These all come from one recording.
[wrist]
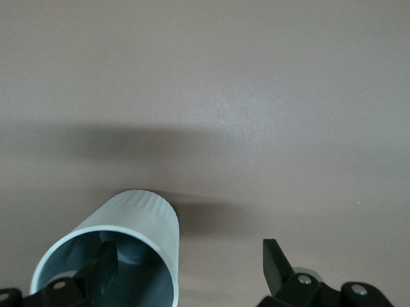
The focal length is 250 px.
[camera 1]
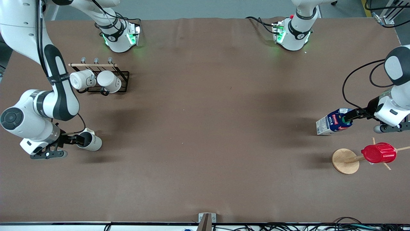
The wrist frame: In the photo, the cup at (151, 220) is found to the left of the gripper.
